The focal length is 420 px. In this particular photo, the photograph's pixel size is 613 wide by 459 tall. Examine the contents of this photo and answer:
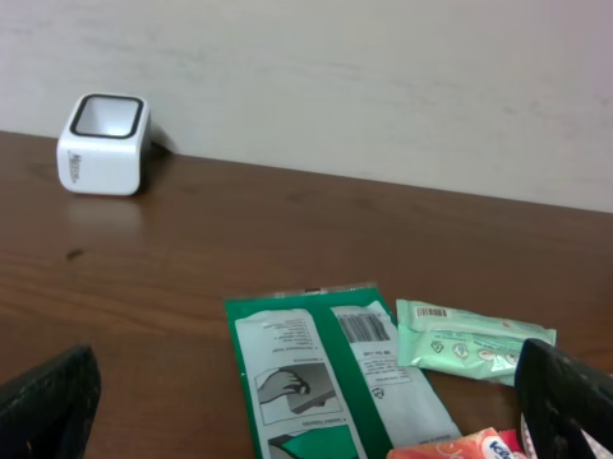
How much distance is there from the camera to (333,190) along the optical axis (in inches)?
22.79

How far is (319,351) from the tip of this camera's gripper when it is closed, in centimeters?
21.4

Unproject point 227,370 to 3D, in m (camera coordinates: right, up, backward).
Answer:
(-0.057, -0.102, -0.297)

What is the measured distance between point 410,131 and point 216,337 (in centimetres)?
41.3

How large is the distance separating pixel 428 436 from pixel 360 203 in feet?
1.12

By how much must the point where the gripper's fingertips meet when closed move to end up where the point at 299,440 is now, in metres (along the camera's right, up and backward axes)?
(-0.002, -0.089, -0.146)

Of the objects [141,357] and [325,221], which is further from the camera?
[325,221]

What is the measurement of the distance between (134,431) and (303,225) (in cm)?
28.9

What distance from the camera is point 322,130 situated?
1.947 feet

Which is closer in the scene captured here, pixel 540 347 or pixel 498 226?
pixel 540 347

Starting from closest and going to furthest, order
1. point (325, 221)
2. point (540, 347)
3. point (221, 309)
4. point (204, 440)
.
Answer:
point (540, 347) → point (204, 440) → point (221, 309) → point (325, 221)

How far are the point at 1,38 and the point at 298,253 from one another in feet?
1.62

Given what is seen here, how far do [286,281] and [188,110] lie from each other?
0.32 m

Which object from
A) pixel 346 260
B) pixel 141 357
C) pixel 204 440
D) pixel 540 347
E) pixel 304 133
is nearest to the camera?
pixel 540 347

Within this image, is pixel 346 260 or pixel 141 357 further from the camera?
pixel 346 260

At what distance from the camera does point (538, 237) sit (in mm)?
543

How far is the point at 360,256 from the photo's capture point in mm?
448

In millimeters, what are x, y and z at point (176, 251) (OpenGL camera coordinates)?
(-129, -22, -409)

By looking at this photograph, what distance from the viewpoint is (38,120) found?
0.59 metres

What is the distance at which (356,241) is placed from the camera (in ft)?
1.55

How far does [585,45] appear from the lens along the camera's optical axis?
530 mm

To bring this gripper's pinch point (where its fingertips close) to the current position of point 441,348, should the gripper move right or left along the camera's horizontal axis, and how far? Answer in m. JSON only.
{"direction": "right", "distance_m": 0.102}

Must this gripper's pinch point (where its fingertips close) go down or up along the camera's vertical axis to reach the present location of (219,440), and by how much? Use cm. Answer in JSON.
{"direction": "down", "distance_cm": 9.5}

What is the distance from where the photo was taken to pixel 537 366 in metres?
0.09

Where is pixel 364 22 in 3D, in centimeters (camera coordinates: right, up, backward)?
(7.3, 26.2, -52.0)

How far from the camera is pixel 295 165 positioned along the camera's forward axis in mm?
623

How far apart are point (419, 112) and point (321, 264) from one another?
288 millimetres
